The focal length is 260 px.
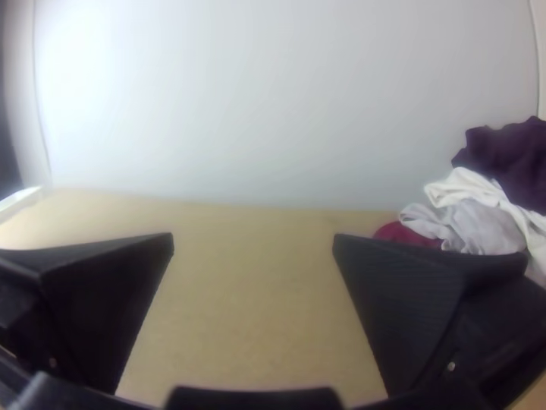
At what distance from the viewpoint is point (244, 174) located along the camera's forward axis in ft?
2.162

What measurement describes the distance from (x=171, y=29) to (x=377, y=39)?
0.512m

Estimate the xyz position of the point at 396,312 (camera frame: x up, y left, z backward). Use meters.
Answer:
(-0.034, -0.038, -0.069)

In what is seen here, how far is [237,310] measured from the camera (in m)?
0.300

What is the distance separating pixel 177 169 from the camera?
705mm

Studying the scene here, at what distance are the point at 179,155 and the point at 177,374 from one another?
0.589m

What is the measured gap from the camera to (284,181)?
64.1cm

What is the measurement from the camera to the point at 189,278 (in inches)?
13.93

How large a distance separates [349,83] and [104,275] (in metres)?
0.565

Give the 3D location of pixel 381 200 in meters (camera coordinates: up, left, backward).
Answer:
(0.007, -0.266, -0.603)

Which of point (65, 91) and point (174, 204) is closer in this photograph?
point (174, 204)

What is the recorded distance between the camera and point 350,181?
1.972 ft

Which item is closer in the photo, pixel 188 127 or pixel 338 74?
pixel 338 74

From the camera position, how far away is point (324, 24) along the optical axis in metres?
0.452

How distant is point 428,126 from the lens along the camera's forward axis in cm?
49.9

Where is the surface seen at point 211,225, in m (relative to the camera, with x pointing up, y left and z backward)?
(-0.041, 0.115, -0.487)

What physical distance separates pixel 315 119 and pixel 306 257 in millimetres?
322

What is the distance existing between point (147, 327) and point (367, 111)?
565mm

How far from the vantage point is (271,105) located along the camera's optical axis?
1.853ft

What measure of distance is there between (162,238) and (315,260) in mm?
311

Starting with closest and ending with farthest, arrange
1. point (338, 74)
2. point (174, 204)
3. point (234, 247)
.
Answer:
point (234, 247), point (338, 74), point (174, 204)

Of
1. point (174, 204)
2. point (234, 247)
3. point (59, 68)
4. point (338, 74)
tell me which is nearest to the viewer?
point (234, 247)

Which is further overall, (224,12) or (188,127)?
(188,127)
